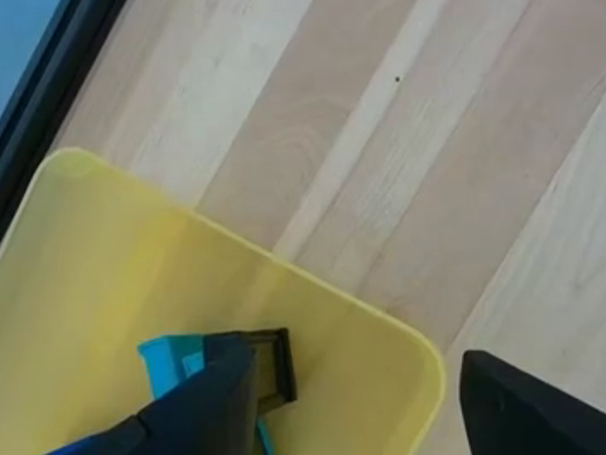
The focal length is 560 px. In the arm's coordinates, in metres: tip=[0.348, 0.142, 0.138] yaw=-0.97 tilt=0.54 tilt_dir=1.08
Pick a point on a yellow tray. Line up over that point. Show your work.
Yellow tray: pixel (119, 270)
Where the gripper would land: (416, 356)
Offset right in the picture ≈ -0.153 m
Offset up in the picture ≈ 0.044 m
Picture right, in the arm's axes = (cos(yaw), sin(yaw)) = (cos(-0.97), sin(-0.97)) = (0.565, -0.825)
Picture up, in the arm's axes = (-sin(yaw), cos(yaw)) = (0.825, 0.565)
Move = offset right × picture right + offset up × picture up = -0.153 × (0.565, -0.825) + 0.044 × (0.825, 0.565) = (-0.050, 0.151) m
Target = tip + move = (0.348, 0.142) + (-0.050, 0.151) = (0.298, 0.293) m
Length of the move = √((-0.050)² + 0.151²) = 0.159 m
Already lined up (within 0.02 m)? 0.159 ≥ 0.02, so no
